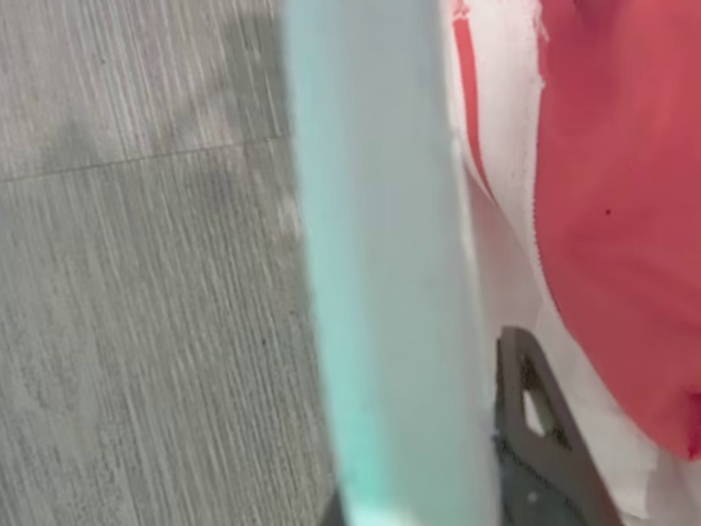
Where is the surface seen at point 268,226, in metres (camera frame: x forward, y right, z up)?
(0.216, -0.024, 0.011)

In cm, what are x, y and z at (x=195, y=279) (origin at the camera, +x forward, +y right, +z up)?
(21.9, -4.5, -0.5)

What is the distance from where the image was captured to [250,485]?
8.76 inches

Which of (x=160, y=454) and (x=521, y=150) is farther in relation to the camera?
(x=160, y=454)

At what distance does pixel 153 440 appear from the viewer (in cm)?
22.3

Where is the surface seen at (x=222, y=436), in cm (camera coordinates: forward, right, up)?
(22.2, -3.8, -5.4)

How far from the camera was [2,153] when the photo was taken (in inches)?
8.48

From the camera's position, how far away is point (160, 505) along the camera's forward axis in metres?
0.224

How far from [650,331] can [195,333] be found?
0.447 ft

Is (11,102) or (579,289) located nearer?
(579,289)

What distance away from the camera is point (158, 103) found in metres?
0.214

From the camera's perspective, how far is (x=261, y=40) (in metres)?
0.210

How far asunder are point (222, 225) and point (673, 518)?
15.2cm

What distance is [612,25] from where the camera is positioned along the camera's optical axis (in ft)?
0.453

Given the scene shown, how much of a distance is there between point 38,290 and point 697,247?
0.184m

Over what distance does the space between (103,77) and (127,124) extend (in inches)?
0.57

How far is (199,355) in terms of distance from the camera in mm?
221

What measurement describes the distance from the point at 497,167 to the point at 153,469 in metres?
0.150

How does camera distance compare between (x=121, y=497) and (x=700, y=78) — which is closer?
(x=700, y=78)

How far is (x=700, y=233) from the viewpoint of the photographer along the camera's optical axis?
138 millimetres
